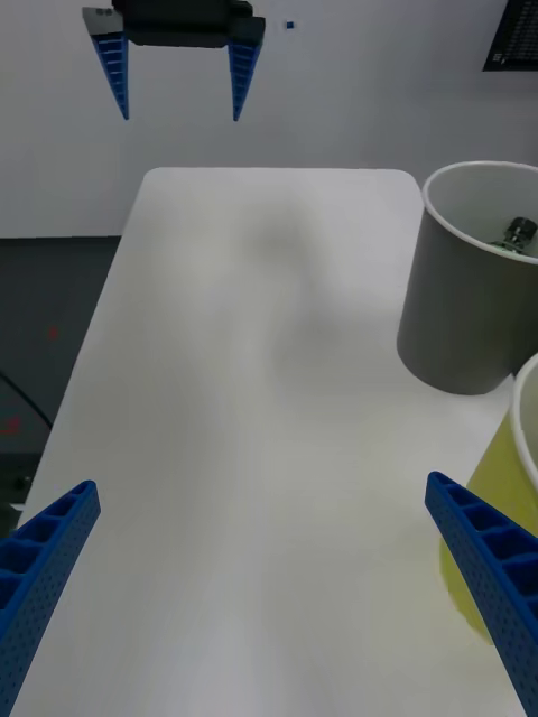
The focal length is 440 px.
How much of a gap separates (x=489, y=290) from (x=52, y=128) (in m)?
1.813

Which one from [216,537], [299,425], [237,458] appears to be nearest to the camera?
[216,537]

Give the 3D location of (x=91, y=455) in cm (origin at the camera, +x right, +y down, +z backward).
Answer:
(-19.7, 10.7, -50.1)

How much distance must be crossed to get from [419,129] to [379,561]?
71.67 inches

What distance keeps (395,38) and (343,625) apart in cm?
181.5

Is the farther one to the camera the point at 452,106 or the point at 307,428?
the point at 452,106

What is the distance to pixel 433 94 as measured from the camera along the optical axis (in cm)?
166.2

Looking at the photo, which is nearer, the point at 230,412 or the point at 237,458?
the point at 237,458

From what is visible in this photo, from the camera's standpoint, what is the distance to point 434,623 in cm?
40.1

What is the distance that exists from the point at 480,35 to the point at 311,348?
1.597 metres

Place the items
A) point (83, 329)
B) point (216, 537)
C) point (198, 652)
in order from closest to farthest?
point (198, 652) < point (216, 537) < point (83, 329)

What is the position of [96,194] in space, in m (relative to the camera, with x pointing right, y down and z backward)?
(-0.720, -0.723, -1.884)

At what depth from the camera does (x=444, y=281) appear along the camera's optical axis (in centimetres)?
46.9

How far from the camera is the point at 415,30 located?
1507 mm

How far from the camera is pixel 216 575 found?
424 millimetres

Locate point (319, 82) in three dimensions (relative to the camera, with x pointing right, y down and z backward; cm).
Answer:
(20.6, -103.4, -160.9)

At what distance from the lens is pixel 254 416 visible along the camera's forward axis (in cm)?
55.1

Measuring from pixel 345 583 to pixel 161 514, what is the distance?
0.197 m

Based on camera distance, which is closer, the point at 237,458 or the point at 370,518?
the point at 370,518

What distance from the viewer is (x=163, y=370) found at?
1.945 feet

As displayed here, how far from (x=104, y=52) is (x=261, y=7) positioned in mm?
1353

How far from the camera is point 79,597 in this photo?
1.317 feet

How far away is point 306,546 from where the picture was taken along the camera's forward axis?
446 mm
